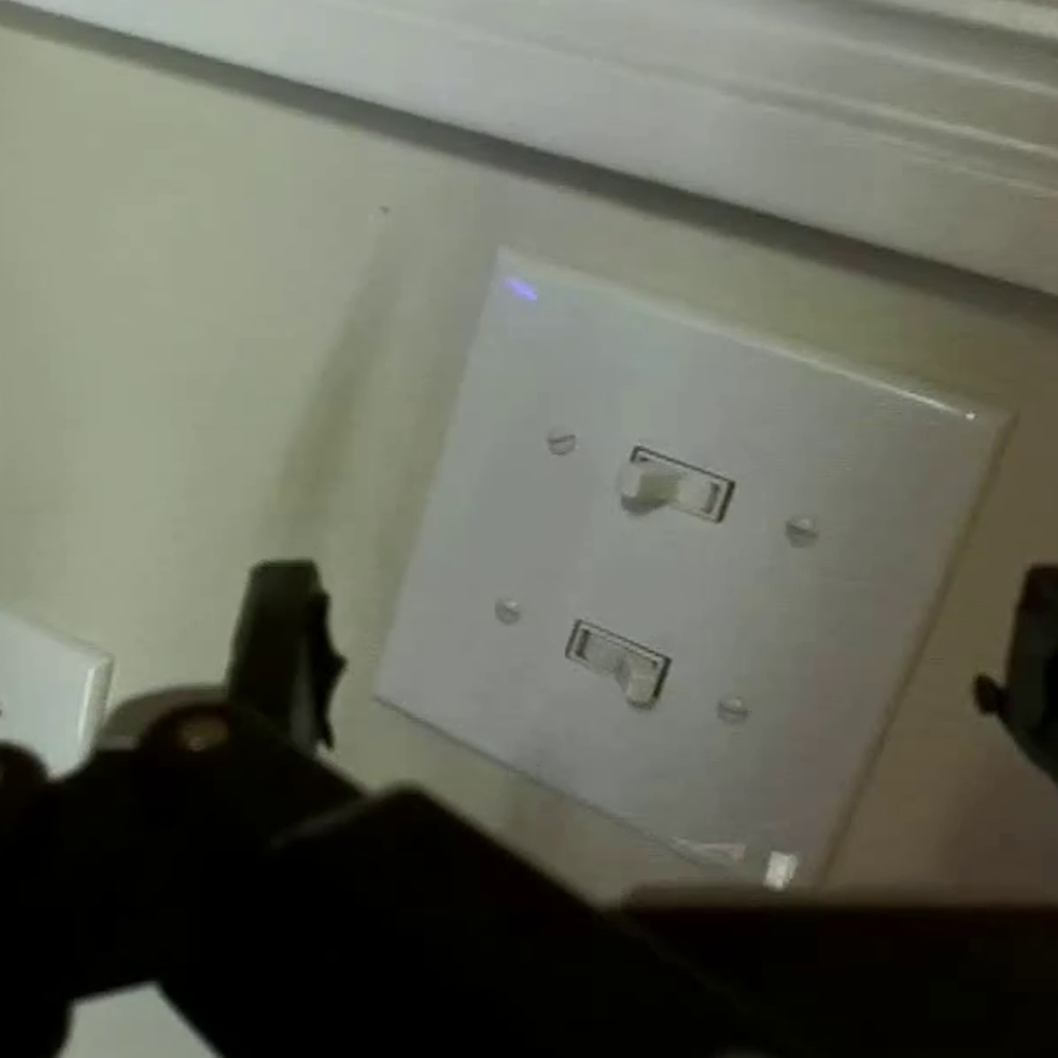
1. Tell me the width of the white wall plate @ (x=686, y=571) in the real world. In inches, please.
I'd put it at 4.8 inches.
